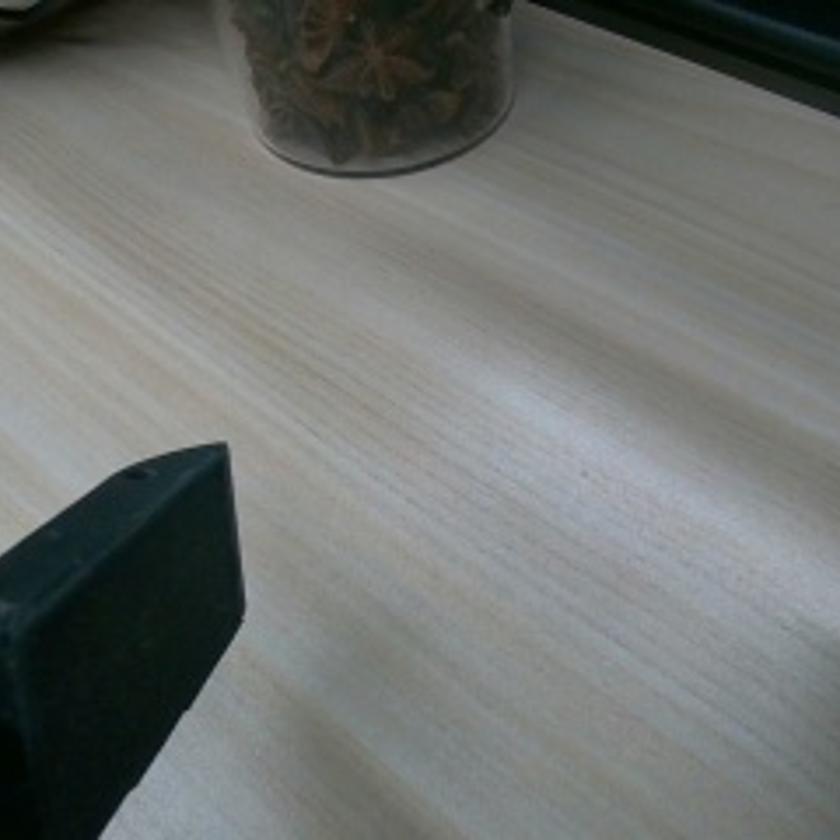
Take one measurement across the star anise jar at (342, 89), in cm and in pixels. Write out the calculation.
Real span ≈ 5.8 cm
Edges: (250, 89), (512, 89)
Span in pixels = 512 − 250 = 262 px
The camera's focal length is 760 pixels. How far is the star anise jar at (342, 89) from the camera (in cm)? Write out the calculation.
Distance = focal length × real span / span in pixels = 760 × 5.8 / 262 = 16.8 cm
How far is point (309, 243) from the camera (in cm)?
15.8
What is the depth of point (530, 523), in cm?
11.9
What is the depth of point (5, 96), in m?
0.19
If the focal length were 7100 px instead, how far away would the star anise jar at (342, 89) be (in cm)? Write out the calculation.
Distance = focal length × real span / span in pixels = 7100 × 5.8 / 262 = 157.2 cm
